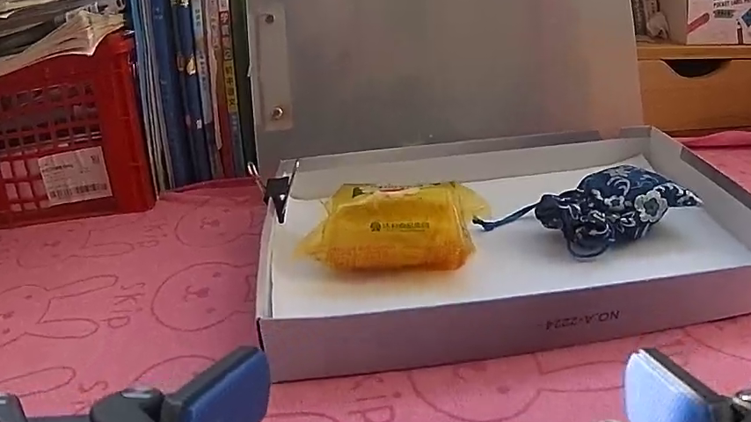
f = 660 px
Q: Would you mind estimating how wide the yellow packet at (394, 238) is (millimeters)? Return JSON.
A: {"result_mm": 48}
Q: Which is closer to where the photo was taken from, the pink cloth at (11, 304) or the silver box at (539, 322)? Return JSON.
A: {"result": "silver box"}
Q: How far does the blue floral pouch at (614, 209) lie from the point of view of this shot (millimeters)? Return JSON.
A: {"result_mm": 397}
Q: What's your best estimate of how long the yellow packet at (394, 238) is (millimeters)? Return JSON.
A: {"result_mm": 88}
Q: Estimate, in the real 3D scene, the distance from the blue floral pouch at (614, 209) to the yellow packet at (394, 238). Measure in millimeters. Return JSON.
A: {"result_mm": 137}
